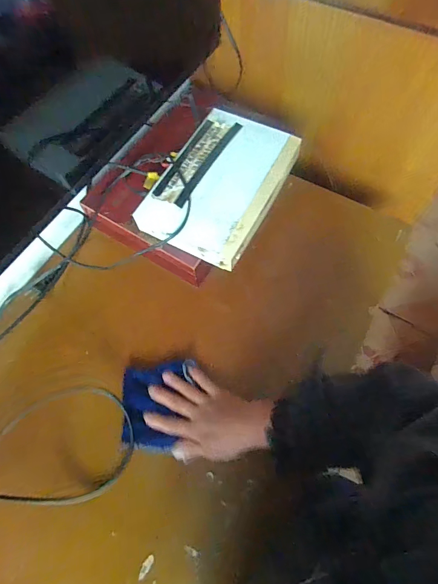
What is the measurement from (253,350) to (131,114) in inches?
18.36

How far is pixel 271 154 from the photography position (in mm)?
552

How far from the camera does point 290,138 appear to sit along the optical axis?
554 millimetres

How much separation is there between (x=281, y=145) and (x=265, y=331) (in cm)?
30.9

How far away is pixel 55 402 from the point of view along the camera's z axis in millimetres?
494

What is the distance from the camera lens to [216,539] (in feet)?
1.468

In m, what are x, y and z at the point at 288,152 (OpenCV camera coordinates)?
(0.112, -0.226, 0.540)

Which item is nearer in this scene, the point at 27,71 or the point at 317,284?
the point at 317,284

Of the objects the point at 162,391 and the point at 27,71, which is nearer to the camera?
the point at 162,391

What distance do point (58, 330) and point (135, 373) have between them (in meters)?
0.146

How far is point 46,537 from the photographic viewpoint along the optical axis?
446 mm

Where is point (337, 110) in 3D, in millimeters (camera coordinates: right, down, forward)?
(204, -311, 572)

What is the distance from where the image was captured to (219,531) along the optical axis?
450 millimetres

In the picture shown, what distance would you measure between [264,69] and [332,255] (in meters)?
0.357

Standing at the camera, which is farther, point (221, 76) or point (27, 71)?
point (27, 71)

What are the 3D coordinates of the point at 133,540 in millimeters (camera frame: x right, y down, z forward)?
(-113, 328, 452)

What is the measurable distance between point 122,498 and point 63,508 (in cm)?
7.6

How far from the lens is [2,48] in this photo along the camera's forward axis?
1251 mm

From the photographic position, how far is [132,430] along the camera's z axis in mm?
492

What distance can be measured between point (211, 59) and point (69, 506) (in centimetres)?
78.0

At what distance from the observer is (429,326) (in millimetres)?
1452

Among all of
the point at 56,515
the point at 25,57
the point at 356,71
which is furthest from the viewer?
the point at 25,57

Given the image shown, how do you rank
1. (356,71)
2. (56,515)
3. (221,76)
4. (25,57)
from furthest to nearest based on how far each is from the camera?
1. (25,57)
2. (221,76)
3. (356,71)
4. (56,515)
